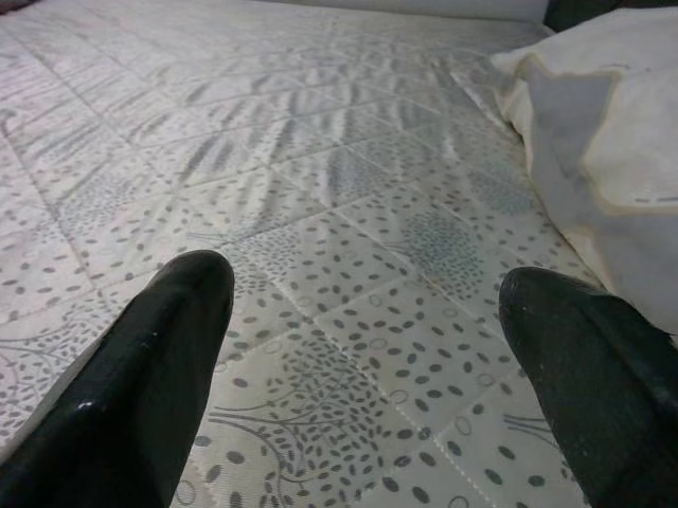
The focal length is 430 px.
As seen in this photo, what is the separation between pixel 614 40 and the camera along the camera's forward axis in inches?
16.03

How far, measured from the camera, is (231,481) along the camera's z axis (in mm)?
199

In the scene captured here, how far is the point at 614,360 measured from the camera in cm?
6.4

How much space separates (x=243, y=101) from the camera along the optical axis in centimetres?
58.6

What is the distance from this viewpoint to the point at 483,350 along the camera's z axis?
0.901 feet

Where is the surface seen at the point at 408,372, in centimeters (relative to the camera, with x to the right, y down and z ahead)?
(3.8, 7.0, 25.4)

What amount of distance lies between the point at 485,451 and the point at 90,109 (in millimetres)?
565

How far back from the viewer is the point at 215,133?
49.6cm

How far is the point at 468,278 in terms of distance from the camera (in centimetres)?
33.4

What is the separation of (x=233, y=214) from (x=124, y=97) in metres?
0.326

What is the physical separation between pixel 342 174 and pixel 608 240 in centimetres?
24.5

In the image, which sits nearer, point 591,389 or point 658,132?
point 591,389

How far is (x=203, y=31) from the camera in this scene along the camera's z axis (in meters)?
0.889

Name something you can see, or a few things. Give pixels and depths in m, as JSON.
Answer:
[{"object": "pillow", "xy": [604, 159], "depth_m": 0.320}]

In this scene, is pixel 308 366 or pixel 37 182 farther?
pixel 37 182

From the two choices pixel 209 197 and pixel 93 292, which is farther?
pixel 209 197

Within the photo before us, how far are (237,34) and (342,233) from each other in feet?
2.374

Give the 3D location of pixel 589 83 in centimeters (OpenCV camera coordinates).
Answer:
(21.9, -15.2, 38.4)
